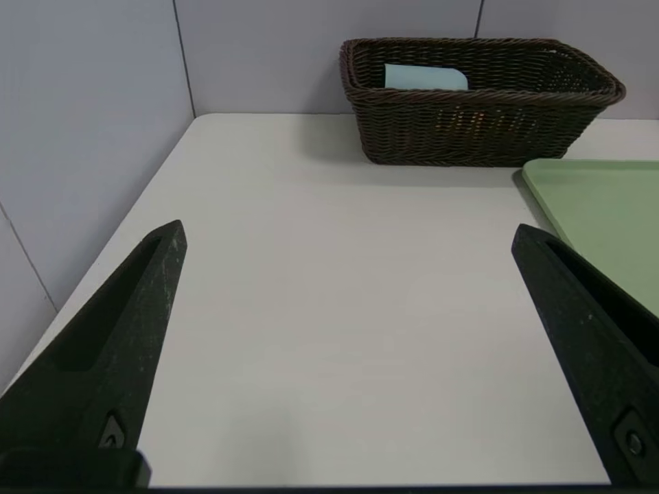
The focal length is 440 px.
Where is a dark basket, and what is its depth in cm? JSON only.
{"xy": [482, 123], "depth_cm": 47.9}
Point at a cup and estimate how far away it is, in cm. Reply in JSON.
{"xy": [425, 76], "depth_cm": 55.4}
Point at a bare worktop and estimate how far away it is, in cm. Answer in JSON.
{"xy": [318, 308], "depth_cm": 35.2}
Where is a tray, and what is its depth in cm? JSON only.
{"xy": [654, 232], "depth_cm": 41.7}
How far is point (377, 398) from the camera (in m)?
0.29
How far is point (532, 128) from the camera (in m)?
0.48
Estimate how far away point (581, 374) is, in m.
0.09
